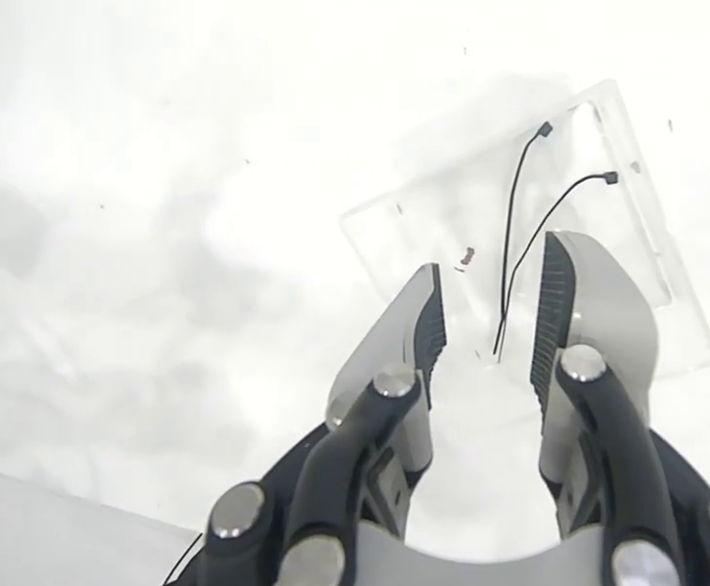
Find the depth of the surface at column 660, row 153. Give it in millimetres.
Answer:
129 millimetres.
What is the Euclidean distance between the surface at column 660, row 153 and the surface at column 236, row 517, in millimetres?
Answer:
158 millimetres.
For this image, determine the depth of the surface at column 265, row 46. Give it in millimetres.
Answer:
177 millimetres.
depth check: the surface at column 154, row 353 beyond the surface at column 324, row 235? (Y/N)
Answer:
Y.
Is the surface at column 543, row 96 at less than 90 millimetres from the camera? (Y/N)
Answer:
N.
distance from camera to the surface at column 236, row 517, in millimetres?
Answer:
75 millimetres.
How far back from the lens is the surface at column 589, row 74, in millimetres?
Answer:
131 millimetres.
